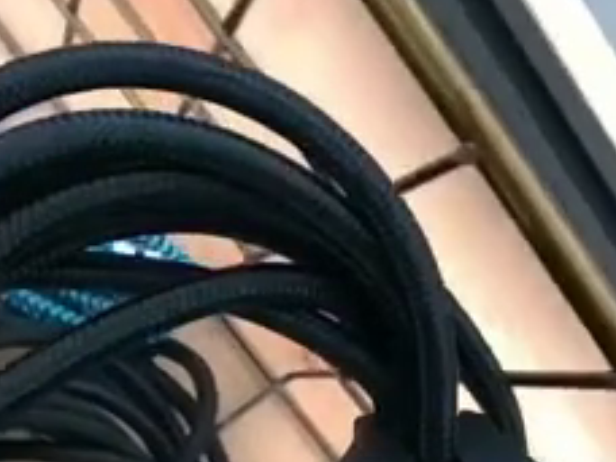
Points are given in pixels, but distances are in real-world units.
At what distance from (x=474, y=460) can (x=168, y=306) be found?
0.038m

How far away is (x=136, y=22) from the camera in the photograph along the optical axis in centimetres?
20.5

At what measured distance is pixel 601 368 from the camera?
21.6 cm

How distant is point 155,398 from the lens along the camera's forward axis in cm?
19.2

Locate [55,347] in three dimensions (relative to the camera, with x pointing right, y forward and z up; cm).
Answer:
(-2.7, 9.5, -1.3)

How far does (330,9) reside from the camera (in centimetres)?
21.0

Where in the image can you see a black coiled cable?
[139, 214]

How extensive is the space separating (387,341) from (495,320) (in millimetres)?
117

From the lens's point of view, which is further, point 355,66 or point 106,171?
point 355,66

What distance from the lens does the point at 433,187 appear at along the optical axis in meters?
0.212

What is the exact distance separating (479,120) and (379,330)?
0.365ft

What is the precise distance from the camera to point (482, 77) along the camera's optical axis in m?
0.202

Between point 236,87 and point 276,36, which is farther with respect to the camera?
point 276,36

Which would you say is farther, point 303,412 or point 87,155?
point 303,412

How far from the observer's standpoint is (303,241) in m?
0.103

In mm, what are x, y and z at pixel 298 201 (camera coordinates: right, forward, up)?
(-1, 101, 3)

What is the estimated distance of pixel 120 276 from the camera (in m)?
0.109
